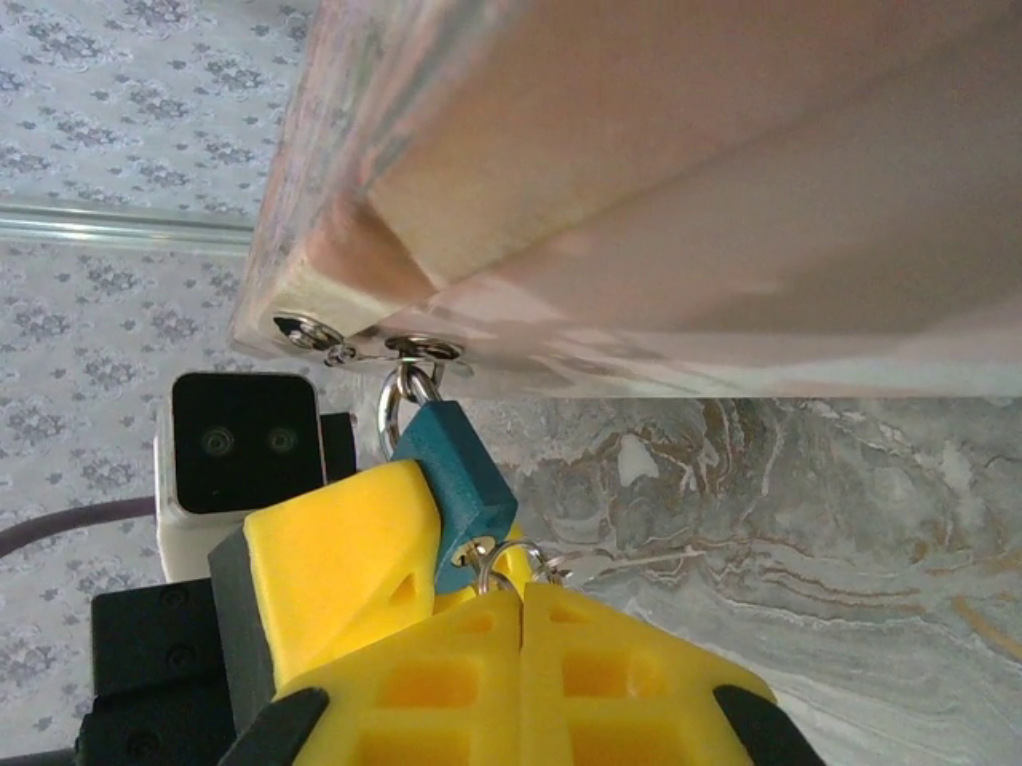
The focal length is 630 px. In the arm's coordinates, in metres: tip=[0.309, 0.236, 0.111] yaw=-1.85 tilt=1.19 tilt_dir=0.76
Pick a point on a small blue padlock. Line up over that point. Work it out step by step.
Small blue padlock: at (459, 476)
Where the gripper would land: (917, 549)
Offset right in the picture ≈ -0.012 m
Offset up in the picture ≈ 0.020 m
Picture right, in the arm's axes = (cos(yaw), sin(yaw)) = (cos(-1.85), sin(-1.85)) = (-0.276, -0.961)
Picture up, in the arm's axes = (-sin(yaw), cos(yaw)) = (0.961, -0.276)
Move = offset right × picture right + offset up × picture up = -0.012 × (-0.276, -0.961) + 0.020 × (0.961, -0.276) = (0.023, 0.006) m
Goal = tip + move = (0.309, 0.236) + (0.023, 0.006) = (0.332, 0.242) m
Distance to move = √(0.023² + 0.006²) = 0.024 m
Lined up before moving (within 0.02 m)? 0.024 ≥ 0.02, so no
